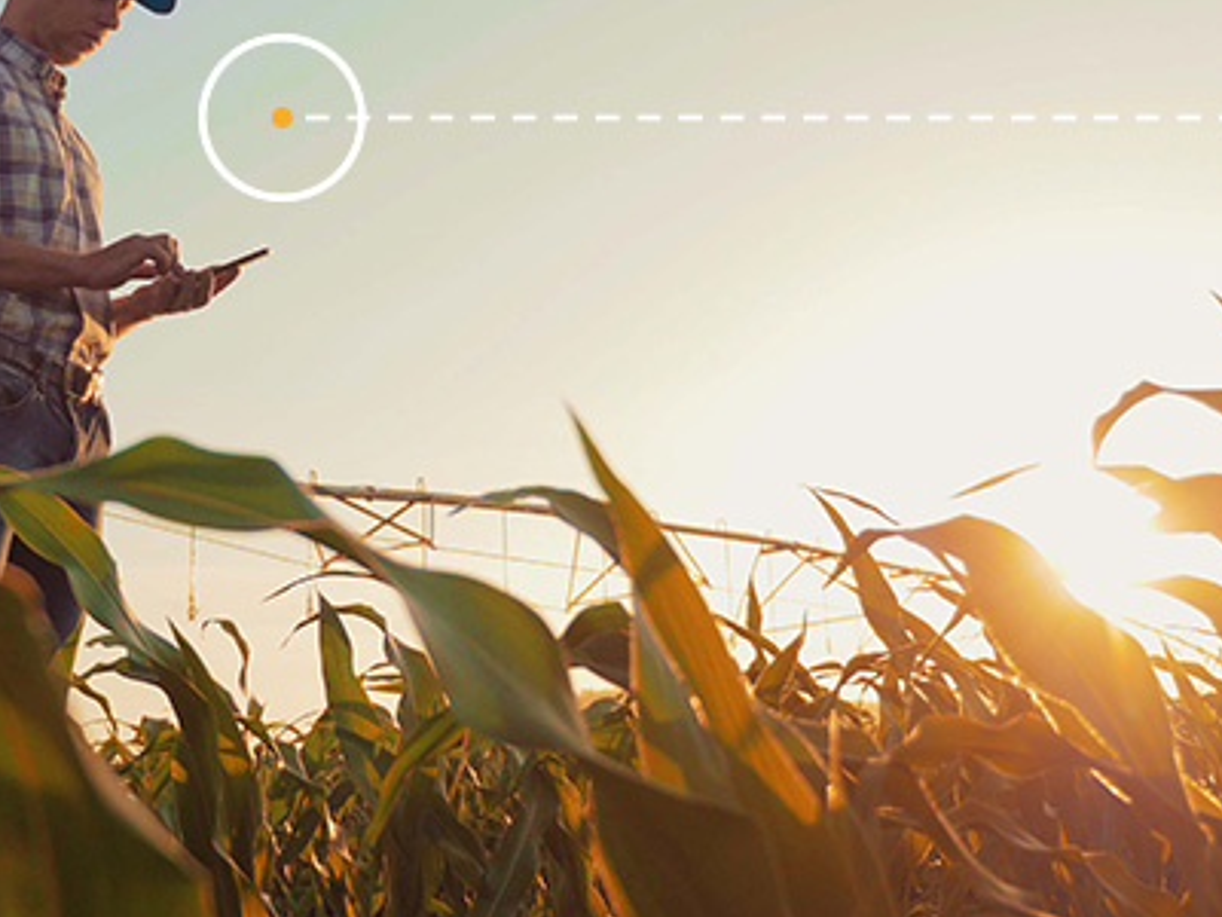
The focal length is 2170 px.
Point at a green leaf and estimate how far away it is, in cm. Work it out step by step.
Pixel: (701, 646)
Opposite edges: (581, 432), (804, 820)
Apparent span = √((804 - 581)² + (820 - 432)²) = 448 px
Real span ≈ 29.8 cm
Depth = focal length · real span / apparent span = 2170 · 29.8 / 448 = 144.3 cm
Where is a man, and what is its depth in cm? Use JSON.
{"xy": [7, 236], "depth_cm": 318.0}
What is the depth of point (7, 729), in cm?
139.3
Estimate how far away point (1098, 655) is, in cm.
151.1
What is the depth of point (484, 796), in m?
2.314
